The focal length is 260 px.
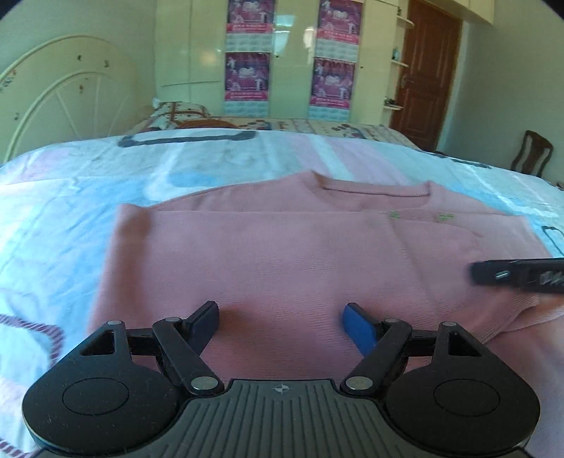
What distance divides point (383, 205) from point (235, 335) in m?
0.21

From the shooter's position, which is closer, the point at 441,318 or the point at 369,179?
the point at 441,318

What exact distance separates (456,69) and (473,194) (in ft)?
11.09

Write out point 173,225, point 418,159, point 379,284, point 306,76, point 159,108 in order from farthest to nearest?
point 306,76
point 159,108
point 418,159
point 173,225
point 379,284

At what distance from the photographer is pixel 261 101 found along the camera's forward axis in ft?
6.65

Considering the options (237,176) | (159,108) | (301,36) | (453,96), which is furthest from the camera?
(453,96)

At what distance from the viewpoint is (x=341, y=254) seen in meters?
0.20

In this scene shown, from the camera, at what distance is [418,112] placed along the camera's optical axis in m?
2.63

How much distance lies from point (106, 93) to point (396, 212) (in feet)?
4.96

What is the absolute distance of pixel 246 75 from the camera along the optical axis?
186.9 centimetres

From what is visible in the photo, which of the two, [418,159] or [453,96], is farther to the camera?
[453,96]

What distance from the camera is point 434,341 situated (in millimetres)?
86

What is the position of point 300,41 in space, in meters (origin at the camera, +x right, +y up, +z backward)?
(0.146, 1.692, -1.714)

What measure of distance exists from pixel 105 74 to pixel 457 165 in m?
1.56

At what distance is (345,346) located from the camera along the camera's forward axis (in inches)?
5.61

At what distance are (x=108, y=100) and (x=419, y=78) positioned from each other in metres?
3.09

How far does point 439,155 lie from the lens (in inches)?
17.60

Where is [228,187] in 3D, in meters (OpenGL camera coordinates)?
(-0.056, 0.059, -0.266)

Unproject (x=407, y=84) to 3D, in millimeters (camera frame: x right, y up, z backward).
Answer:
(1439, 1855, -2395)

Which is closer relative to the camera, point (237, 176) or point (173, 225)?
point (173, 225)

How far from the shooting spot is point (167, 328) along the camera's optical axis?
0.297 ft

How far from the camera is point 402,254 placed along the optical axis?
20.7 centimetres

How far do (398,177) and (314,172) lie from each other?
13.8cm
